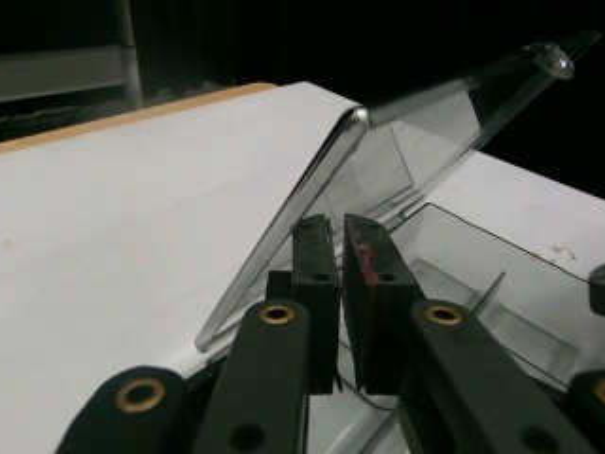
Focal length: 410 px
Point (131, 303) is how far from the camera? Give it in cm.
Point (131, 303) sits about 23.5 cm away.
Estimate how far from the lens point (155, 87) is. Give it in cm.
Looks like 152.4 cm.
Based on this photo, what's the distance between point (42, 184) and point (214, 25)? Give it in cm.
Approximately 135.3 cm.
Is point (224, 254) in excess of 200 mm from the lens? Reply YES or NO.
YES.
